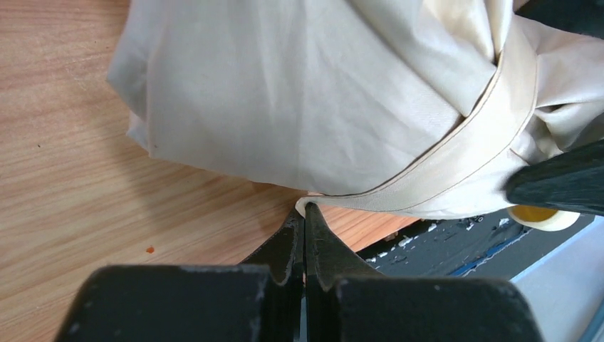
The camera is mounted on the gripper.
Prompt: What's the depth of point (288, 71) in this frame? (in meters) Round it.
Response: approx. 0.09 meters

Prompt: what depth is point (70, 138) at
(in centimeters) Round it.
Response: approx. 10 centimeters

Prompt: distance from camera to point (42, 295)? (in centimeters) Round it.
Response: approx. 11 centimeters

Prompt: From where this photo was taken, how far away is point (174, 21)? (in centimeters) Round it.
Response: approx. 8 centimeters

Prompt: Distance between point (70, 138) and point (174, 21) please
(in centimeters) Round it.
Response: approx. 5 centimeters

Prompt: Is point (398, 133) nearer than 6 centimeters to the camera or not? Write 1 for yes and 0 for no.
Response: 0

